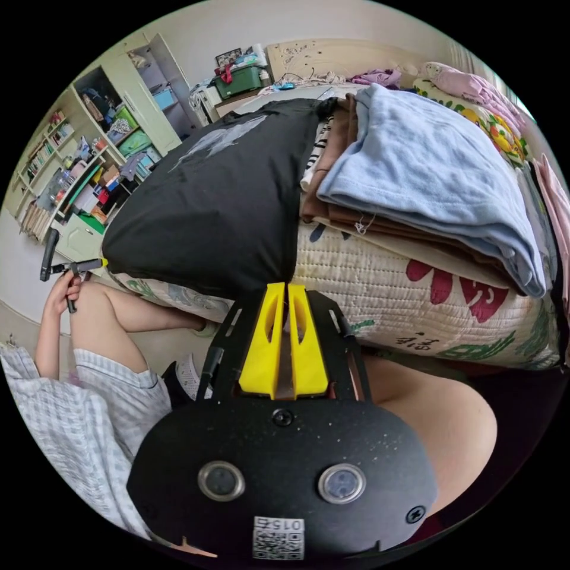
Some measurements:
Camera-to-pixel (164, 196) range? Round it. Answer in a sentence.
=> Its depth is about 0.28 metres.
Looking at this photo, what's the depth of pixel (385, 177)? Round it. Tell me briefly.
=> Roughly 0.13 metres.
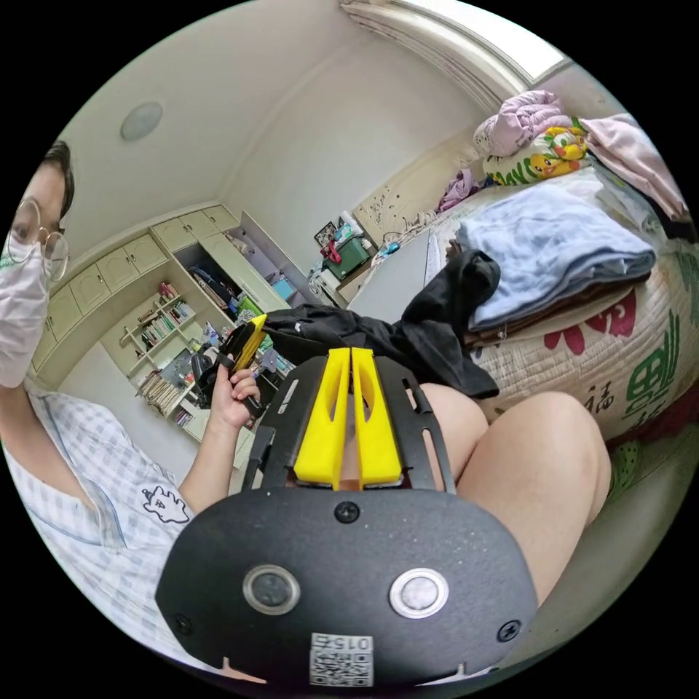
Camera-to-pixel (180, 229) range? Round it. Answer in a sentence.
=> Its depth is about 2.20 metres.
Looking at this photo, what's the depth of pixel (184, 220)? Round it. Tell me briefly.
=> Roughly 2.25 metres.
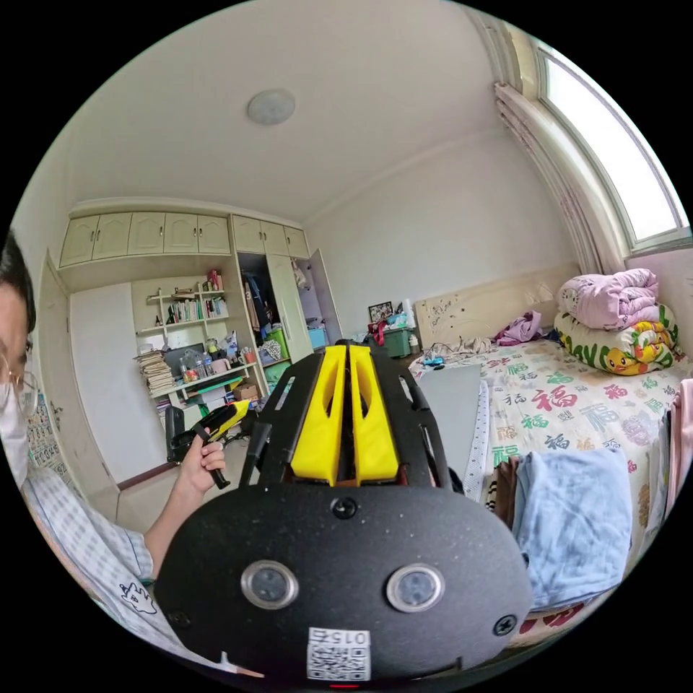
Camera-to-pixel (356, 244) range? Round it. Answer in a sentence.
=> Its depth is about 3.04 metres.
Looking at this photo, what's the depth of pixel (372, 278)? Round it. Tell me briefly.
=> Roughly 3.02 metres.
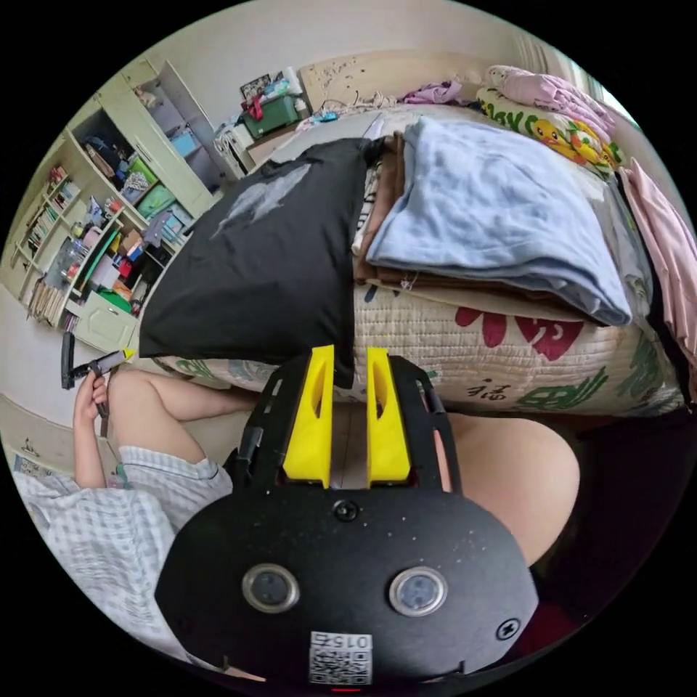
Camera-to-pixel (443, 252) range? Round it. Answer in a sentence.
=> Its depth is about 0.20 metres.
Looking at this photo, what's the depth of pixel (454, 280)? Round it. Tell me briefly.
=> Roughly 0.21 metres.
